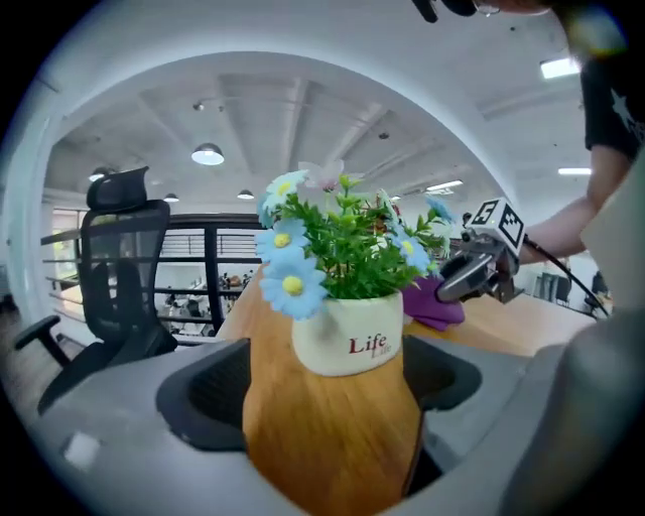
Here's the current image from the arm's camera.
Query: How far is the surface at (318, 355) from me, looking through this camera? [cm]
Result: 12.8 centimeters.
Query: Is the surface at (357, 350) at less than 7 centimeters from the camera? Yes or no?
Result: No.
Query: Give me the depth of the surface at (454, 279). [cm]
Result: 17.6 centimeters.
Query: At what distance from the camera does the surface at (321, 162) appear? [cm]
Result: 452.0 centimeters.
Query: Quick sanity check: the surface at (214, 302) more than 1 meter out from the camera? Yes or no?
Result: No.
